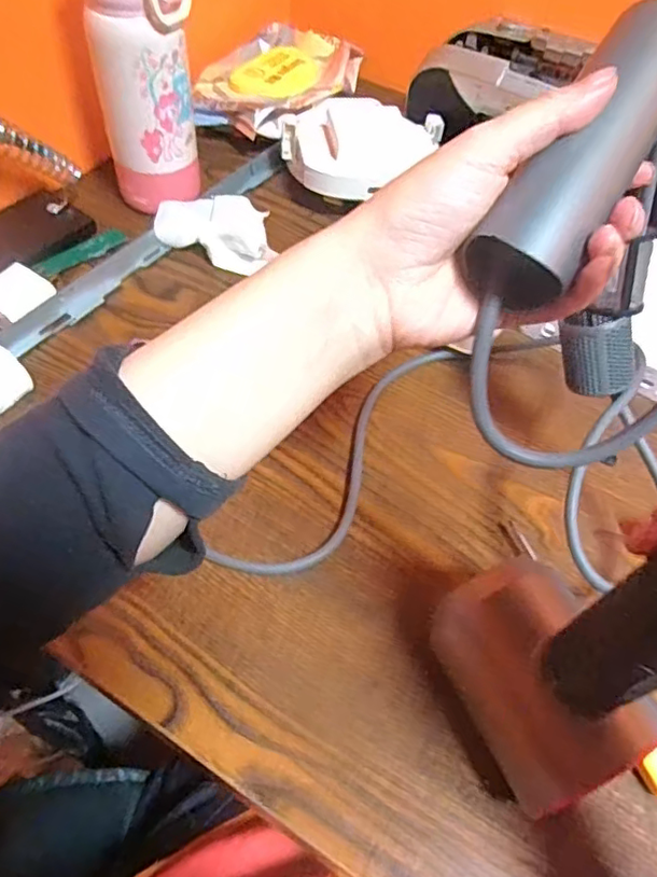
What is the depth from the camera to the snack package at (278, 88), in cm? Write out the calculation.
Edge pixels: (214, 116), (345, 40)
Real size across the line of sight: about 15.5 cm
Size in the image = sqrt((345 - 214)^2 + (116 - 40)^2) = 151 px
Focal length: about 630 px
Depth = focal length * real size / size in the image = 630 * 15.5 / 151 = 64.7 cm
